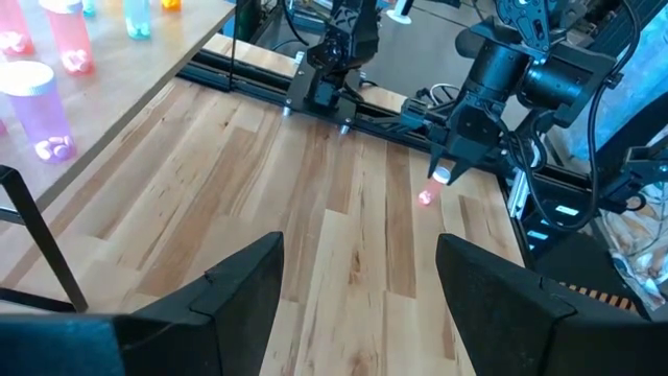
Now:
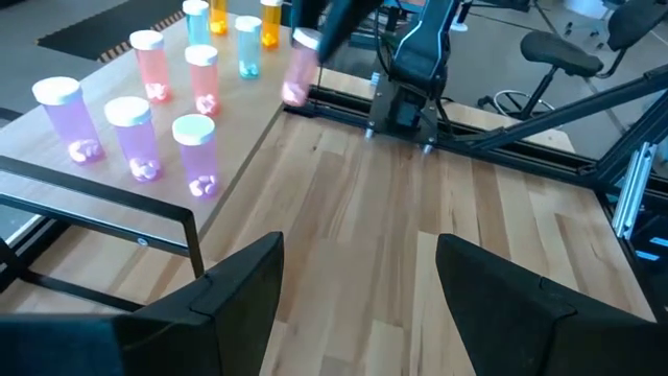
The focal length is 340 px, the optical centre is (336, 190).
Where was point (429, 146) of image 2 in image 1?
[346, 127]
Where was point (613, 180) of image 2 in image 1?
[512, 165]
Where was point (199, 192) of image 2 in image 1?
[47, 155]
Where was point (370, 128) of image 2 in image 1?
[287, 106]
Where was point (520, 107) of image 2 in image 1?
[452, 99]
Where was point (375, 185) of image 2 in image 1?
[286, 163]
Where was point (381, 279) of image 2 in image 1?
hidden
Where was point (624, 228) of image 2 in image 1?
[516, 209]
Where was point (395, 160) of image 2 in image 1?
[310, 139]
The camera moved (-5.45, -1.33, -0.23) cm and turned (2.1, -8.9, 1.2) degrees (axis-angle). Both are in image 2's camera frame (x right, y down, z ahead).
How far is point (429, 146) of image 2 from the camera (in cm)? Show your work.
In image 1: (346, 127)
Lens distortion: small
With the camera's turn undone = (346, 127) rotated by (-2.1, 8.9, -1.2) degrees = (398, 138)
Shift in x = 398 - 429 = -31 px
Pixels from centre = 398 - 336 = 62 px
Depth = (focal length * move right - pixels from centre * move ahead) / shift = (340 * (-5.45) - 62 * (-0.23)) / (-31) = (-1853 - (-14.26)) / (-31) = -1838.74 / (-31) = 59.3 cm
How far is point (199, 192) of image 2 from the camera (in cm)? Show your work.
In image 1: (47, 155)
Lens distortion: small
With the camera's turn undone = (47, 155) rotated by (-2.1, 8.9, -1.2) degrees = (128, 176)
Shift in x = 128 - 199 = -71 px
Pixels from centre = 128 - 336 = -208 px
Depth = (focal length * move right - pixels from centre * move ahead) / shift = (340 * (-5.45) - (-208) * (-0.23)) / (-71) = (-1853 - 47.84) / (-71) = -1900.84 / (-71) = 26.8 cm
